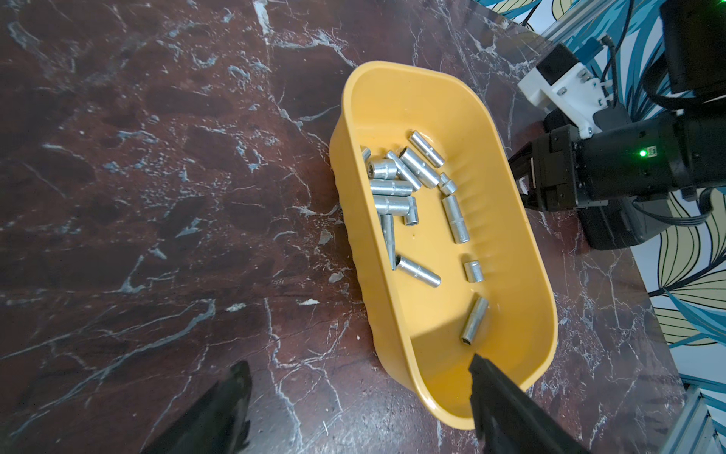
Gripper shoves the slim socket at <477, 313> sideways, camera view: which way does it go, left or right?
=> right
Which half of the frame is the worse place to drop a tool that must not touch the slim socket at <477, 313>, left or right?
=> right
